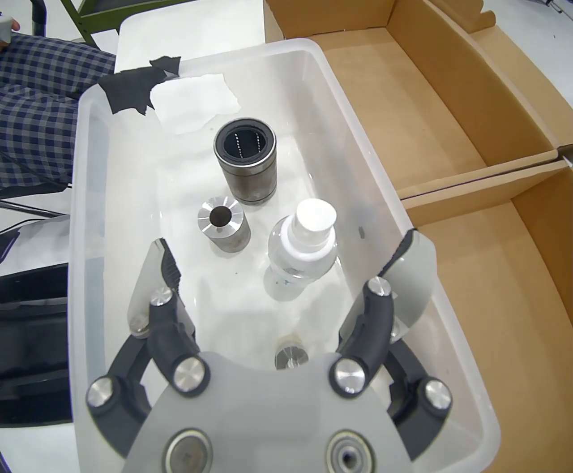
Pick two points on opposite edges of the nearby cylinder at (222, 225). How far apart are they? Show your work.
Physical size ≈ 3.4 cm
Opposite edges: (205, 234), (244, 215)
Apparent size = √((244 − 205)² + (234 − 215)²) = 43 px
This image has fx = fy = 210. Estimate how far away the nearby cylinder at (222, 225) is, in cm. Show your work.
Distance from the camera = focal length × physical size / apparent size = 210 × 3.4 / 43 = 16.6 cm
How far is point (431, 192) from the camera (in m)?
0.163
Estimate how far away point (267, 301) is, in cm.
19.7
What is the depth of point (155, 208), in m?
0.225
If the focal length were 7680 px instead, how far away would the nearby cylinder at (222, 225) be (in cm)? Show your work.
Distance from the camera = focal length × physical size / apparent size = 7680 × 3.4 / 43 = 607.3 cm
